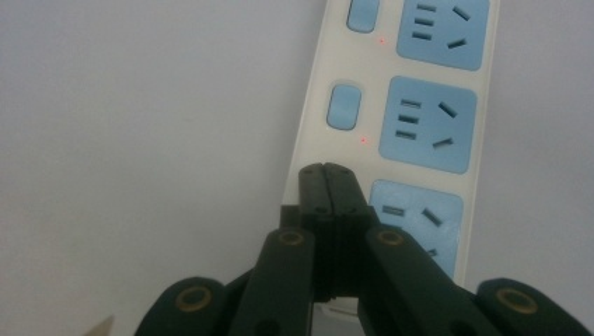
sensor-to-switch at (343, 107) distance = 12.2 cm
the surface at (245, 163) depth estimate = 14.7 cm
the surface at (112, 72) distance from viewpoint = 15.5 cm
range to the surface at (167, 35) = 15.8 cm
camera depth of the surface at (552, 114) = 15.0 cm
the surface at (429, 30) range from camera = 12.6 cm
